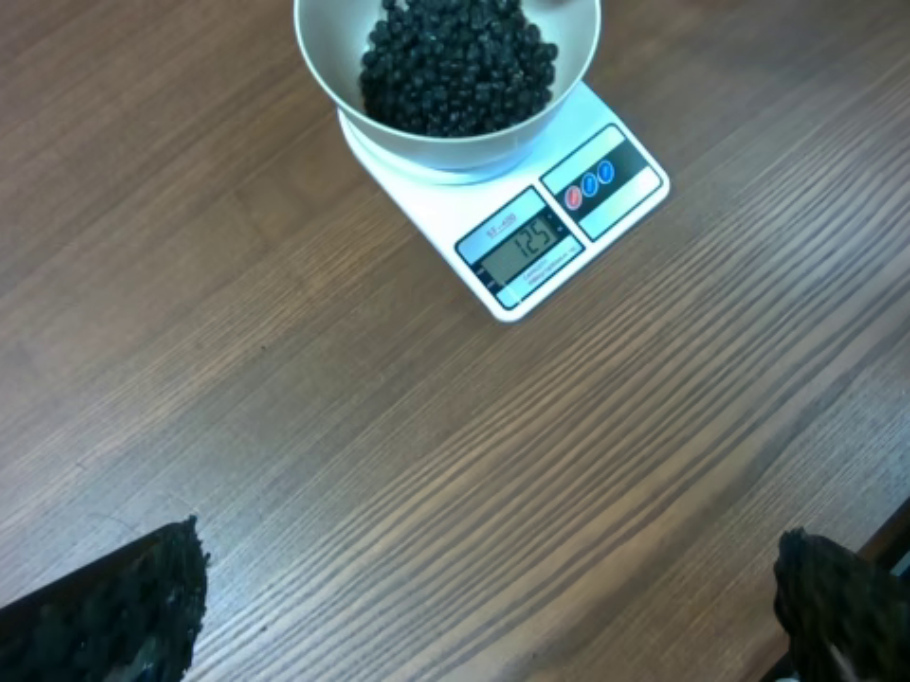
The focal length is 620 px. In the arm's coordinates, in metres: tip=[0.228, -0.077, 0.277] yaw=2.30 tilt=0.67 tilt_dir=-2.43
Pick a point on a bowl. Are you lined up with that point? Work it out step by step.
Bowl: pixel (323, 38)
Spot straight below the gripper: (495, 498)
Error right in the picture ≈ -0.104 m
Error up in the picture ≈ 0.256 m
Picture right, in the arm's axes = (cos(yaw), sin(yaw)) = (cos(2.30), sin(2.30)) = (-0.666, 0.746)
Picture up, in the arm's axes = (-sin(yaw), cos(yaw)) = (-0.746, -0.666)
Move = error right · picture right + error up · picture up = -0.104 · (-0.666, 0.746) + 0.256 · (-0.746, -0.666) = (-0.122, -0.248) m
New position = tip + move = (0.228, -0.077) + (-0.122, -0.248) = (0.106, -0.325) m
Length of the move = √((-0.122)² + (-0.248)²) = 0.276 m
Lined up (within 0.02 m)? 0.276 ≥ 0.02, so no
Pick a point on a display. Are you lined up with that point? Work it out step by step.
Display: pixel (533, 237)
Spot straight below the gripper: (495, 498)
Error right in the picture ≈ 0.021 m
Error up in the picture ≈ 0.163 m
Picture right, in the arm's axes = (cos(yaw), sin(yaw)) = (cos(2.30), sin(2.30)) = (-0.666, 0.746)
Picture up, in the arm's axes = (-sin(yaw), cos(yaw)) = (-0.746, -0.666)
Move = error right · picture right + error up · picture up = 0.021 · (-0.666, 0.746) + 0.163 · (-0.746, -0.666) = (-0.136, -0.093) m
New position = tip + move = (0.228, -0.077) + (-0.136, -0.093) = (0.092, -0.170) m
Length of the move = √((-0.136)² + (-0.093)²) = 0.165 m
Lined up (within 0.02 m)? 0.165 ≥ 0.02, so no
